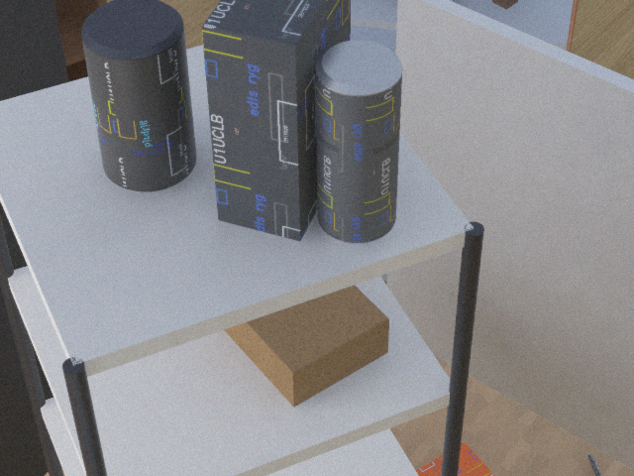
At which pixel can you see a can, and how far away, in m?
(358,140), 0.832 m

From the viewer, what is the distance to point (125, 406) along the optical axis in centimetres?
102.7

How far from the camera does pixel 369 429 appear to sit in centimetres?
101.7

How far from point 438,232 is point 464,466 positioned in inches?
19.14

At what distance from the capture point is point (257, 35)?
797 millimetres

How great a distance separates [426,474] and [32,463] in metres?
0.901

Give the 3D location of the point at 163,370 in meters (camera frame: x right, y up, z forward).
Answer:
(-0.119, -0.103, 1.051)

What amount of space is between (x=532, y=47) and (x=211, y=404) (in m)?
0.672

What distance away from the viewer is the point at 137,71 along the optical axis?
86.1 centimetres

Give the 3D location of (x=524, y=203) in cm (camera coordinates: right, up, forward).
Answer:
(25.5, 4.2, 166.5)

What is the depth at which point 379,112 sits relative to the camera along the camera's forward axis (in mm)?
820

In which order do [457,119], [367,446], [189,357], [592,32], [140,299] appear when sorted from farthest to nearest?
[592,32] → [457,119] → [367,446] → [189,357] → [140,299]

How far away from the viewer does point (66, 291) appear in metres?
0.874

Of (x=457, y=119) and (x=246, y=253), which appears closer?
(x=246, y=253)

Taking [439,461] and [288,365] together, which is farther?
[439,461]

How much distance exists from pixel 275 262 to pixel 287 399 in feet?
0.565

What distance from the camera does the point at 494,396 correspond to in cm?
148.8

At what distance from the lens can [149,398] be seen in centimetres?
103.2
